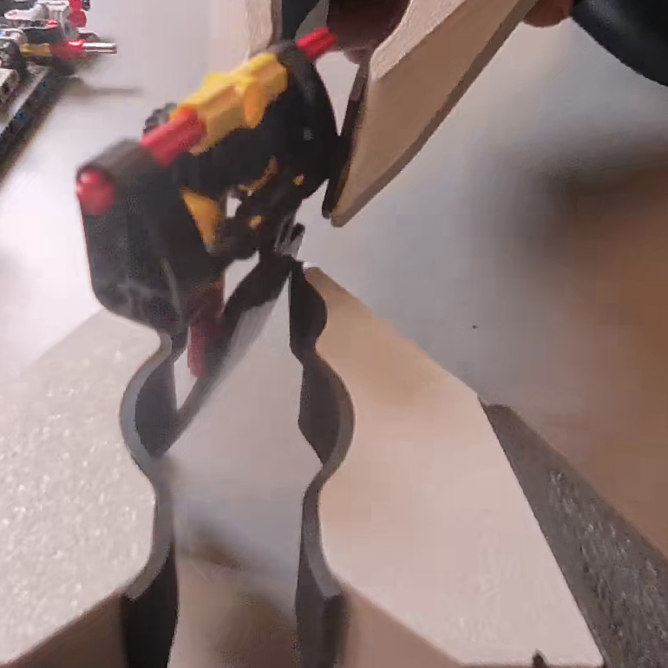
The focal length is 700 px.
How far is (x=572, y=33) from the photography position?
31.5 cm

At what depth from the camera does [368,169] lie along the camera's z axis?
0.418 ft

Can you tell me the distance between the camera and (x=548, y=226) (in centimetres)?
24.4

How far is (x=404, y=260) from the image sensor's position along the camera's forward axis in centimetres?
23.7

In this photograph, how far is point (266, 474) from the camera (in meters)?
0.190

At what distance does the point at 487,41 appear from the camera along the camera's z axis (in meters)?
0.131
